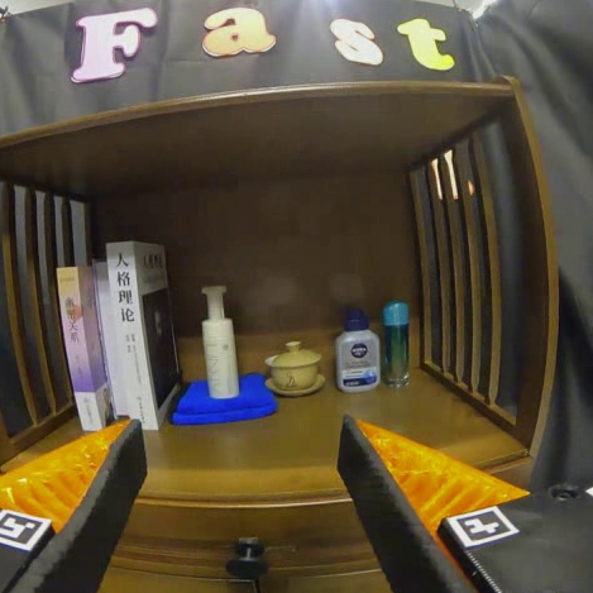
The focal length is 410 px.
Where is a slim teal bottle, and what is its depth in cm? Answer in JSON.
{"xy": [393, 350], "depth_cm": 54.7}
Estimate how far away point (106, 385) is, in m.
0.493
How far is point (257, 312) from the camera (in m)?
0.653
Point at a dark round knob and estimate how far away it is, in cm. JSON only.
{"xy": [247, 565], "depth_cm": 27.8}
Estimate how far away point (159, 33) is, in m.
1.139
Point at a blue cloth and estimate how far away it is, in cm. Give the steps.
Pixel: (202, 411)
Edges: (176, 406), (272, 393)
Size in pixels = √((272 − 176)² + (406 − 393)²) = 97 px
Real size ≈ 12.4 cm
Distance from the camera = focal length × real size ÷ size in pixels = 410 × 12.4 ÷ 97 = 52.4 cm
